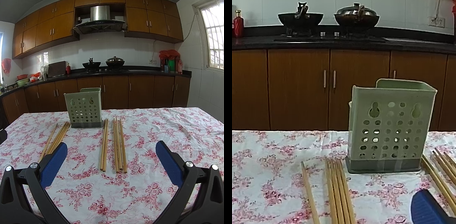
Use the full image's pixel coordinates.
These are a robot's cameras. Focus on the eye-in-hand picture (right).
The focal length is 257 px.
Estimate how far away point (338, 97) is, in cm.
160.8
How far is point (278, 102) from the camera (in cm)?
162.8
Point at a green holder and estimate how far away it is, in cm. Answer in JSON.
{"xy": [392, 130], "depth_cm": 38.4}
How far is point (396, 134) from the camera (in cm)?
38.7
